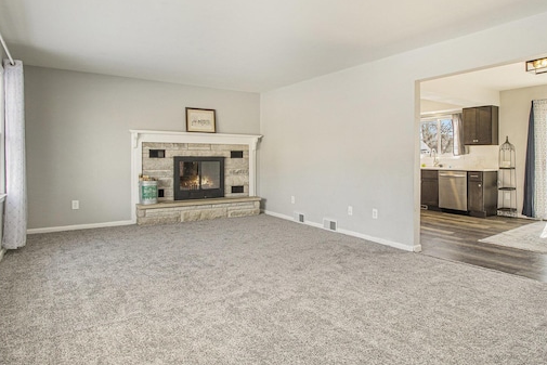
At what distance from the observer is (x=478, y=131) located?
6701 mm

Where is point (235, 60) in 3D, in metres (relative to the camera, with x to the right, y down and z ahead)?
(-0.47, -1.56, 4.62)

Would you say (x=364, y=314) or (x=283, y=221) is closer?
(x=364, y=314)

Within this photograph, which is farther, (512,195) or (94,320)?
(512,195)

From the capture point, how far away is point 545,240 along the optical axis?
14.7ft

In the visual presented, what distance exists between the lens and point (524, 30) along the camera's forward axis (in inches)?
117

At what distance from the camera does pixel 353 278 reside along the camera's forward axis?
10.4 ft

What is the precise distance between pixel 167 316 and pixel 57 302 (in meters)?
0.90

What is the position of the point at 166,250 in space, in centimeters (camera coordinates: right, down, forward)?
(-119, 76, 423)

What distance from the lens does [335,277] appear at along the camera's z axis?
3.20m

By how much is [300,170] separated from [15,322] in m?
4.20

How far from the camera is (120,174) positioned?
585cm

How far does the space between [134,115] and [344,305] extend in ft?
15.3

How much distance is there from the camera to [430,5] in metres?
2.80

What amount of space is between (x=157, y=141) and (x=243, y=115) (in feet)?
5.44

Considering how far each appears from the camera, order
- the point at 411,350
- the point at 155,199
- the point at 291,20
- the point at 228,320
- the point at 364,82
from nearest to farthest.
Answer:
the point at 411,350
the point at 228,320
the point at 291,20
the point at 364,82
the point at 155,199

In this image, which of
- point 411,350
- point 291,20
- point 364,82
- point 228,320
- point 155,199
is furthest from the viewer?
point 155,199

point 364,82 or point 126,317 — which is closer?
point 126,317

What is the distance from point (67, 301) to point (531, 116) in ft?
23.7

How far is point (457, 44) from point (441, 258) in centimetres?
223

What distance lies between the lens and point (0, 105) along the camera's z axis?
4.21 metres

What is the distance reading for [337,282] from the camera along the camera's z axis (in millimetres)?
3091

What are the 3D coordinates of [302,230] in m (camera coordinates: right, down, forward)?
(0.43, 0.68, 5.30)
